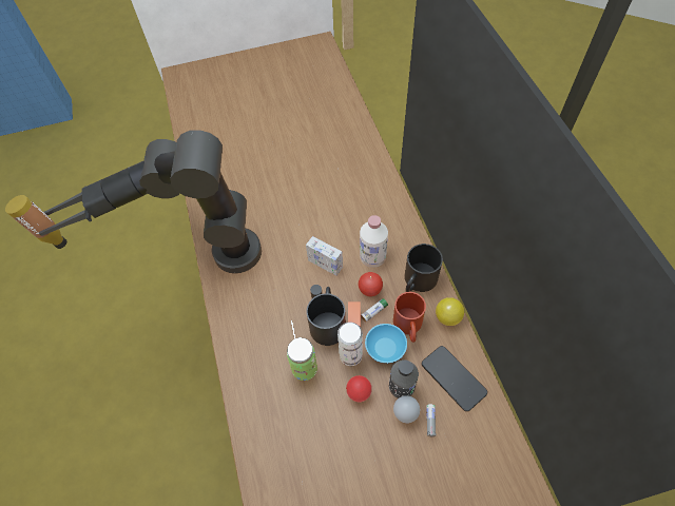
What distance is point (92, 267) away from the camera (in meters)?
2.46

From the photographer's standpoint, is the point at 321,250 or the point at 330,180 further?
the point at 330,180

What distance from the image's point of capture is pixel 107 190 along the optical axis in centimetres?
123.8

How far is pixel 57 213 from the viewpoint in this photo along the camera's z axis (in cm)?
263.7

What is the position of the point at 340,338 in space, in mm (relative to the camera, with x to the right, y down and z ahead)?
(6, 182, 1130)

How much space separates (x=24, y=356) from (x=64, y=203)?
4.200 ft

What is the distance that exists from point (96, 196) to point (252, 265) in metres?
0.40

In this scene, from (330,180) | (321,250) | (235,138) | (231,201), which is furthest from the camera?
(235,138)

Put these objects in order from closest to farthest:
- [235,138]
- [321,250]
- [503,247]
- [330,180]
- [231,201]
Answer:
[231,201] → [321,250] → [330,180] → [235,138] → [503,247]

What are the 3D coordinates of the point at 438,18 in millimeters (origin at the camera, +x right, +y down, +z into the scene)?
(336, -783, 1780)

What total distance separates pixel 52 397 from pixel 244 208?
4.717 feet

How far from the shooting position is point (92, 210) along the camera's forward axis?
125.0 centimetres

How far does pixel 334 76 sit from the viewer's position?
1.77m

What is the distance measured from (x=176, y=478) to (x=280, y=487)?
3.416ft

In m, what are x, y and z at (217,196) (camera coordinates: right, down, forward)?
(-0.260, -0.122, 1.158)

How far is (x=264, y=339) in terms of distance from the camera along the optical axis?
1.28 meters

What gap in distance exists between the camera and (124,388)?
2150mm

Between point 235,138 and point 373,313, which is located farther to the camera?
point 235,138

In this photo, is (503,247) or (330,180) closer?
(330,180)

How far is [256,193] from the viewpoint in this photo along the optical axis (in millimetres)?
1515

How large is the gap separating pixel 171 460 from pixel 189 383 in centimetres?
29.6

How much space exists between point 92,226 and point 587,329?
222.0 cm

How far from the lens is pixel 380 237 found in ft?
4.18
